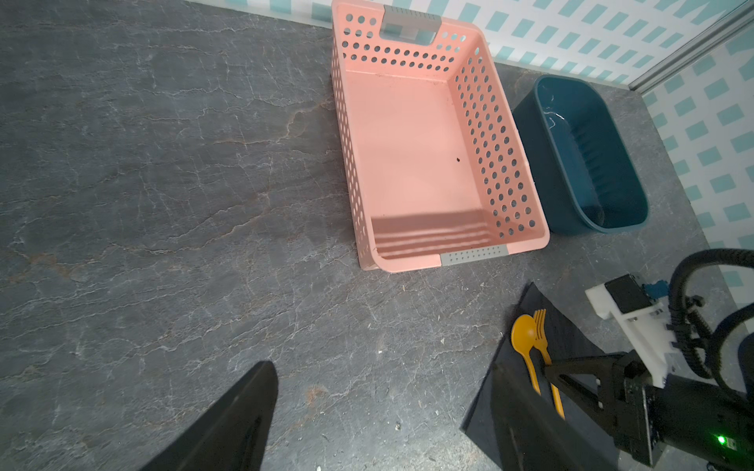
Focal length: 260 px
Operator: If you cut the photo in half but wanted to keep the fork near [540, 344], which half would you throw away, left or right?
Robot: left
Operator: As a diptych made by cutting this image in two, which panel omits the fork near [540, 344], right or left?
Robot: left
